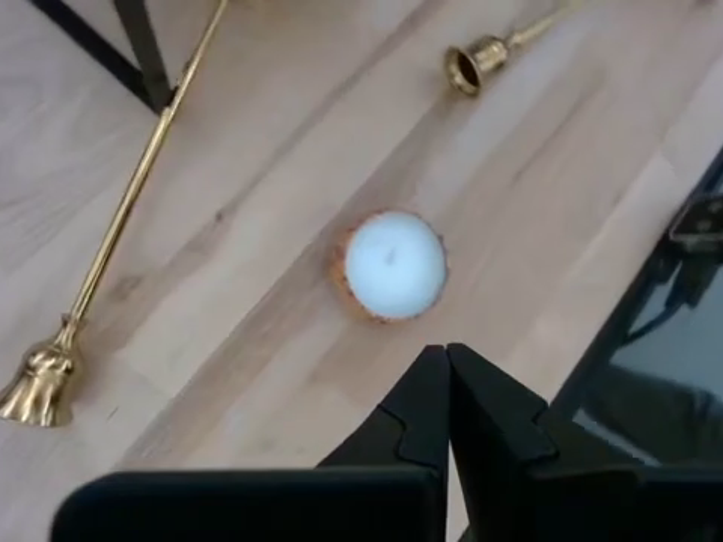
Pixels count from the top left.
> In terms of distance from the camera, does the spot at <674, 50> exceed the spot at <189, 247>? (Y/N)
Y
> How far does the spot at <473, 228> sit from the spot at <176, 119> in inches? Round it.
Straight line: 7 inches.
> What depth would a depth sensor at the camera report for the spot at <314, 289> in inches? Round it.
Depth: 11 inches.
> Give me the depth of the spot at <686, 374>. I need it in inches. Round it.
Close to 13 inches.
